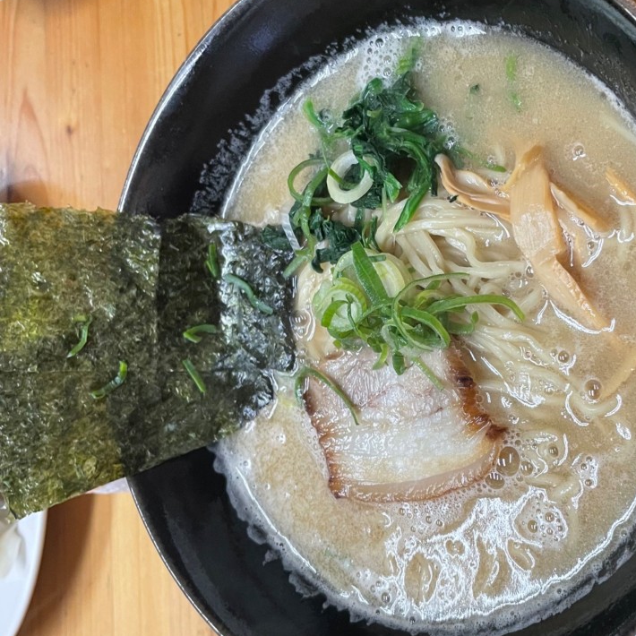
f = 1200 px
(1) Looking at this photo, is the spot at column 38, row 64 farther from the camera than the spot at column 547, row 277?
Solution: Yes
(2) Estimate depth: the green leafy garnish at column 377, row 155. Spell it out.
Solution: Thirty-two centimetres
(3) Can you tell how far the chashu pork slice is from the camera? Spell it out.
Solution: Thirty-two centimetres
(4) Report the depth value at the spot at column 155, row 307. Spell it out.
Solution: Thirty-one centimetres
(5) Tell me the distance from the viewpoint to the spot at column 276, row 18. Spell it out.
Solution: Thirty-one centimetres
